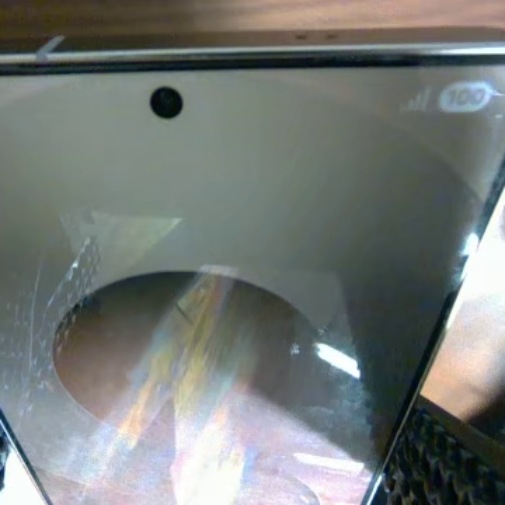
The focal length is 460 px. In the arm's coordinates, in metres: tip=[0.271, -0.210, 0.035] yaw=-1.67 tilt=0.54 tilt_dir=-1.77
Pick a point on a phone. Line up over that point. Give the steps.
Phone: pixel (188, 211)
Spot straight below the gripper: (192, 414)
Error right in the picture ~ -0.006 m
Error up in the picture ~ 0.051 m
Picture right, in the arm's axes = (cos(yaw), sin(yaw)) = (cos(-1.67), sin(-1.67)) = (-0.099, -0.995)
Picture up, in the arm's axes = (-sin(yaw), cos(yaw)) = (0.995, -0.099)
Move = error right * picture right + error up * picture up = -0.006 * (-0.099, -0.995) + 0.051 * (0.995, -0.099) = (0.051, 0.001) m
Target = tip + move = (0.271, -0.210) + (0.051, 0.001) = (0.322, -0.209) m
Length of the move = sqrt(0.051**2 + 0.001**2) = 0.051 m
Lined up to begin with (within 0.02 m)? 0.051 >= 0.02, so no
